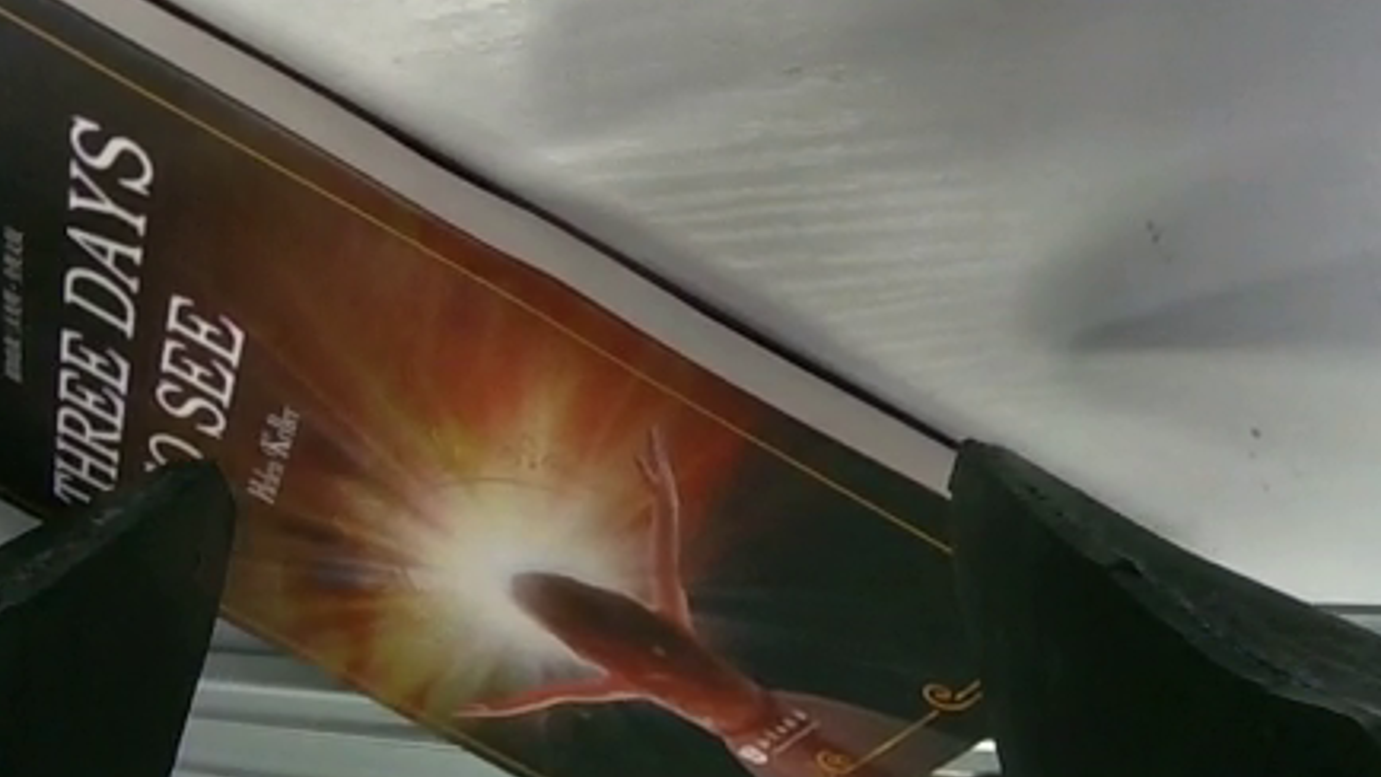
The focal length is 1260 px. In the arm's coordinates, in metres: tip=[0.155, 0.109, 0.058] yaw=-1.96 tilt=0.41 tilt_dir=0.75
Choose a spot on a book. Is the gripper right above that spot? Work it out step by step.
Book: pixel (606, 539)
Where the gripper would land: (660, 346)
Offset right in the image ≈ -0.009 m
Offset up in the image ≈ -0.046 m
Image right, in the arm's axes = (cos(yaw), sin(yaw)) = (cos(-1.96), sin(-1.96)) = (-0.379, -0.925)
Image up, in the arm's axes = (-sin(yaw), cos(yaw)) = (0.925, -0.379)
Move = offset right · image right + offset up · image up = -0.009 · (-0.379, -0.925) + (-0.046) · (0.925, -0.379) = (-0.039, 0.026) m
Goal = tip + move = (0.155, 0.109) + (-0.039, 0.026) = (0.116, 0.135) m
Distance to move = √((-0.039)² + 0.026²) = 0.047 m
Lined up (within 0.02 m)? 0.047 ≥ 0.02, so no
